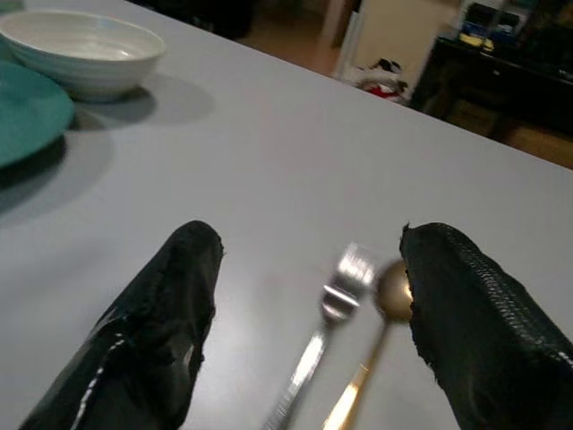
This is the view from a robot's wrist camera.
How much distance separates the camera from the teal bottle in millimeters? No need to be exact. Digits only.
no teal bottle in this image

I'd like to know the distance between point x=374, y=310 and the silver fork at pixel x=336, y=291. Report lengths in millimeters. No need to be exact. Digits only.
28

